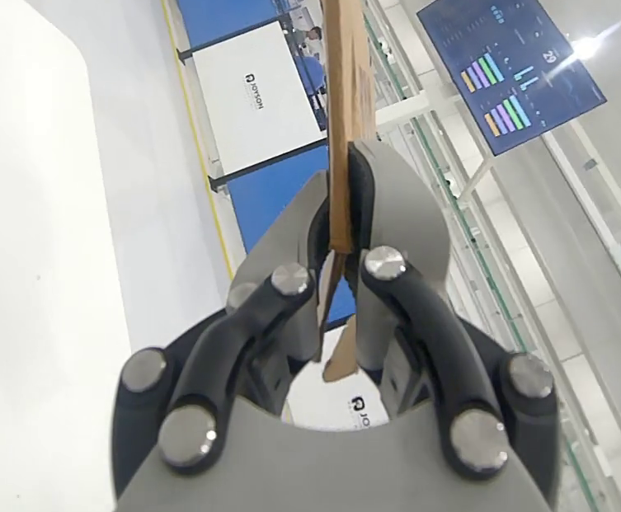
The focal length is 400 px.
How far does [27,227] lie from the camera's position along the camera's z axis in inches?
23.07

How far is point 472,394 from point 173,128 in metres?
4.017

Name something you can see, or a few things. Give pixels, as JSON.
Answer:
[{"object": "carton", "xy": [337, 25]}]

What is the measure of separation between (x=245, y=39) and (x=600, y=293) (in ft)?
15.966

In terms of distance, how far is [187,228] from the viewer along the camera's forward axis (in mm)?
3276

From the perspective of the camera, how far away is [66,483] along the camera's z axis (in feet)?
1.794

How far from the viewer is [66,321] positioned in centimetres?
62.4

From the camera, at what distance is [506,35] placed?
10.136 ft

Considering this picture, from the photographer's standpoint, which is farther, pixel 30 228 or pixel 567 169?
pixel 567 169

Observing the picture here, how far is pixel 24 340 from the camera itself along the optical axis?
1.760ft

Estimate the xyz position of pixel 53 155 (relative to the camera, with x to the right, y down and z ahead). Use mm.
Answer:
(-452, -173, 679)

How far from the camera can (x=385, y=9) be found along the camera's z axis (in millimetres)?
4810

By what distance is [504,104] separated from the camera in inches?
124.19

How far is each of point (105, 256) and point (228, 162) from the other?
10.721 ft

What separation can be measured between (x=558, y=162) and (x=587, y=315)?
1813 mm

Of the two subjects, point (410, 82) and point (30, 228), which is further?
point (410, 82)

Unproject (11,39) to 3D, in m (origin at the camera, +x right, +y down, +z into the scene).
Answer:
(-0.525, -0.370, 0.623)

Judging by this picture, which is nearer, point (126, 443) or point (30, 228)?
point (126, 443)
